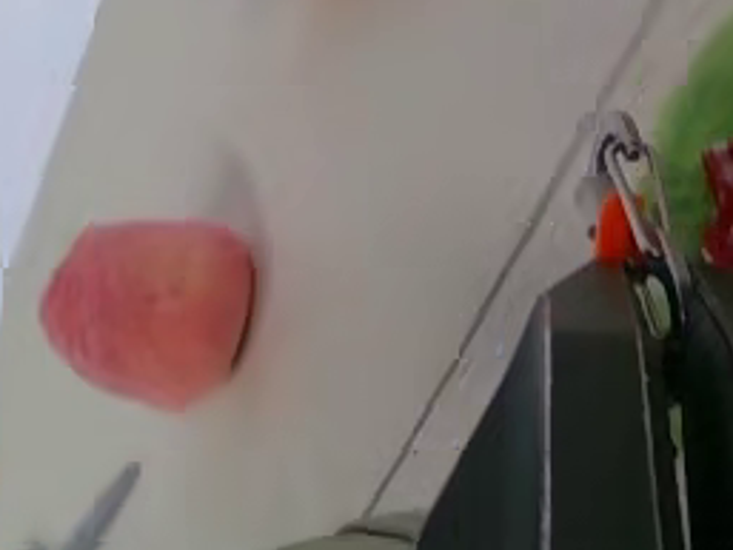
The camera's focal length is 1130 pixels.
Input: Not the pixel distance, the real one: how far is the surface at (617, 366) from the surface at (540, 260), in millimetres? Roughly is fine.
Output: 178
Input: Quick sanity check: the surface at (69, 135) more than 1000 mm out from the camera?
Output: no
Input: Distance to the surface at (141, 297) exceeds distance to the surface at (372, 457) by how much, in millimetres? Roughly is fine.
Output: 62
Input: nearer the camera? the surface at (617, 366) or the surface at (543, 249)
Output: surface at (617, 366)
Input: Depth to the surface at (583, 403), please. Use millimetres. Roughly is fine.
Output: 70
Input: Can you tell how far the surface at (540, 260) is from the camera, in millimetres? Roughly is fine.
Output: 250
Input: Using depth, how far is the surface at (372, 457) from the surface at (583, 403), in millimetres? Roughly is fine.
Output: 237
